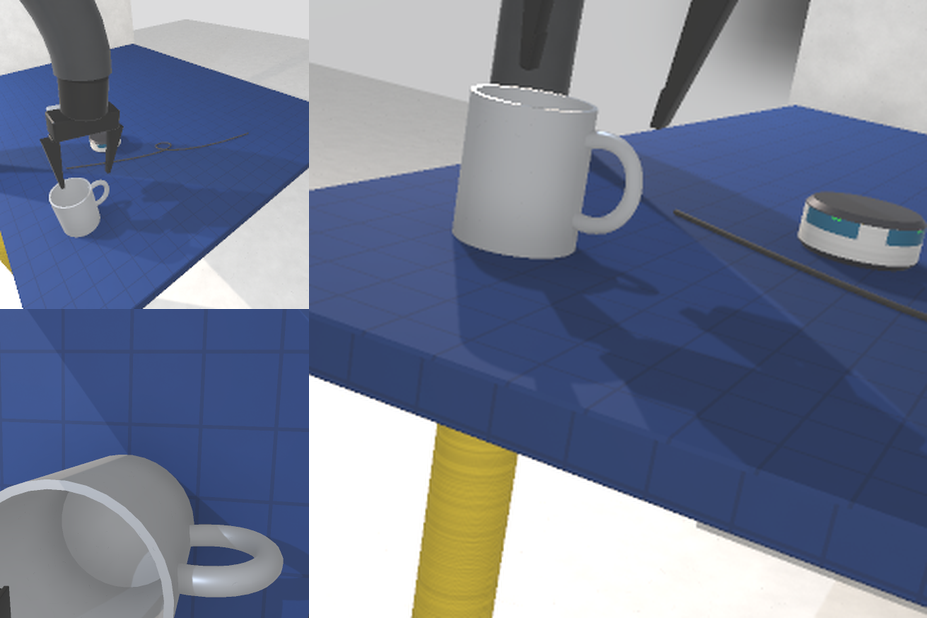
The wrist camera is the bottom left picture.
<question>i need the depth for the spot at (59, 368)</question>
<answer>From the viewpoint of this photo, the spot at (59, 368) is 20 centimeters away.</answer>
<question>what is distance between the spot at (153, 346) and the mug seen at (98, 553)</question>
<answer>Between the spot at (153, 346) and the mug seen at (98, 553), the distance is 11 centimeters.</answer>
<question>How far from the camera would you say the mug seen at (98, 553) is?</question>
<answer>Along the camera's viewing axis, the mug seen at (98, 553) is 20 centimeters out.</answer>
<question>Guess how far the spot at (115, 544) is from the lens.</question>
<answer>The spot at (115, 544) lies at roughly 20 centimeters from the camera.</answer>
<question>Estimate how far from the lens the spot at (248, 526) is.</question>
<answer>Measured from the camera, the spot at (248, 526) is 19 centimeters away.</answer>
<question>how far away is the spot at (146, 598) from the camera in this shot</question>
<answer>From the look of it, the spot at (146, 598) is 18 centimeters from the camera.</answer>
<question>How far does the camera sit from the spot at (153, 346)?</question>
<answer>Along the camera's viewing axis, the spot at (153, 346) is 19 centimeters out.</answer>
